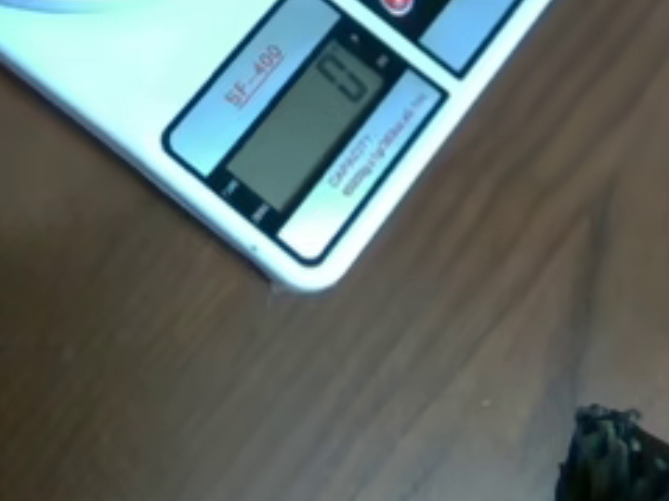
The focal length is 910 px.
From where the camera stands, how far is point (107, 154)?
0.851ft

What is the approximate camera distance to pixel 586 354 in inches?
10.78

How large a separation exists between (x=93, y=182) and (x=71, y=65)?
35 millimetres

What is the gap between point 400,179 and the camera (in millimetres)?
260

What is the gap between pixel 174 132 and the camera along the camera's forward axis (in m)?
0.244

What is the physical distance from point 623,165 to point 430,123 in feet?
0.210

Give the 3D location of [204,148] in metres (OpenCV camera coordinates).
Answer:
(-0.036, -0.028, 0.245)

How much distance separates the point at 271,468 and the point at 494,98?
0.426 ft

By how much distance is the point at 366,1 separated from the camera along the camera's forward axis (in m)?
0.267

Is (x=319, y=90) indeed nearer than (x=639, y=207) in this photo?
Yes

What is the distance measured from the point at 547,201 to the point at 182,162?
0.110 m

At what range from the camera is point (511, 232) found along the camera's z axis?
27.9 cm

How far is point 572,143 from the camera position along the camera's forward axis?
0.951ft

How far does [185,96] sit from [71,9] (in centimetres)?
4.1

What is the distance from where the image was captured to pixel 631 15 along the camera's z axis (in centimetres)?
30.6

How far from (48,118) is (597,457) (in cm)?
20.0

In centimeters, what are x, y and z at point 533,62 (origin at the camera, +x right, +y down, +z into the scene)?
(6.0, -5.9, 29.5)

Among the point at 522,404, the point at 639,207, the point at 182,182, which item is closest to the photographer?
the point at 182,182

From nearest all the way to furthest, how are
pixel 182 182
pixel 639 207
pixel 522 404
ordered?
1. pixel 182 182
2. pixel 522 404
3. pixel 639 207

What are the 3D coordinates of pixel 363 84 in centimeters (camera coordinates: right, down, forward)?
(0.8, -4.7, 26.2)

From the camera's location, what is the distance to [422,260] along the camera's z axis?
27.1cm

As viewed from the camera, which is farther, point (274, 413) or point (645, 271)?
point (645, 271)
